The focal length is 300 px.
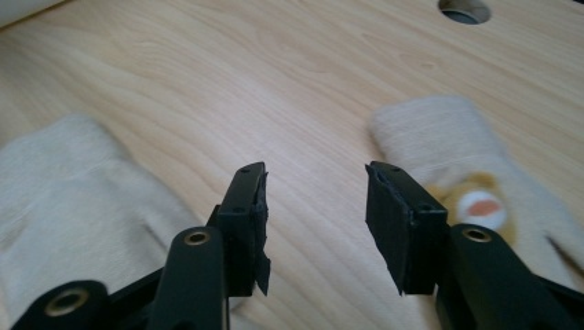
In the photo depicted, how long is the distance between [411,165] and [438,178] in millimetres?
17

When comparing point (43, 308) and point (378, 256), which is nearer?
point (43, 308)

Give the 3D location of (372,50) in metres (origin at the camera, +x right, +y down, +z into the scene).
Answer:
(0.069, -0.097, 0.250)

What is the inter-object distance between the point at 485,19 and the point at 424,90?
4.89 inches

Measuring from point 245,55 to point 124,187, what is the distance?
0.137 m

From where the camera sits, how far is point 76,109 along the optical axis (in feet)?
0.689

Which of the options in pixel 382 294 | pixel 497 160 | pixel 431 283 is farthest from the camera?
pixel 497 160

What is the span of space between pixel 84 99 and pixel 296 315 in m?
0.207

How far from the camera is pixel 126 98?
0.709ft

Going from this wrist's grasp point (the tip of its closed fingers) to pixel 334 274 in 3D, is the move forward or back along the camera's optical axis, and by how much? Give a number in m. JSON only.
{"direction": "forward", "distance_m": 0.045}

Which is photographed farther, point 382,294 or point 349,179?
point 349,179

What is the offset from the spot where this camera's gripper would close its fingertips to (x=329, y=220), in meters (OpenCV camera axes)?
(0.014, 0.023, 0.060)

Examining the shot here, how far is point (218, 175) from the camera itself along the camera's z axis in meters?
0.186

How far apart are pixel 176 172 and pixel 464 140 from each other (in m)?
0.178

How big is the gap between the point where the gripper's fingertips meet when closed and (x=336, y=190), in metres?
0.074

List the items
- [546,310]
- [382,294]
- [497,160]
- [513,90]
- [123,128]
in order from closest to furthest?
[546,310]
[382,294]
[497,160]
[123,128]
[513,90]

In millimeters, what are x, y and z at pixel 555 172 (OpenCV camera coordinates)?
(175, 4, 196)

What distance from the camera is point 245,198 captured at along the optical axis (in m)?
0.080

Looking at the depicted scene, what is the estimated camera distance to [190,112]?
0.211 m

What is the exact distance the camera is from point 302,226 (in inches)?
6.72

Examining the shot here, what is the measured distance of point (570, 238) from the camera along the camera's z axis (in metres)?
0.166

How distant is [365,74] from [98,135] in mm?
197

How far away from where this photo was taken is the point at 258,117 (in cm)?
21.0

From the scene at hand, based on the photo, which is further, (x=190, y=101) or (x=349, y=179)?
(x=190, y=101)

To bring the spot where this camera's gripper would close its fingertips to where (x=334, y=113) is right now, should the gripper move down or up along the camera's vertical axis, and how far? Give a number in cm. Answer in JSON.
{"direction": "up", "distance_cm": 4.6}

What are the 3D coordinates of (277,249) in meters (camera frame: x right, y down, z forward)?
(-0.007, 0.046, 0.163)

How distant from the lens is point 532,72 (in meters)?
0.244
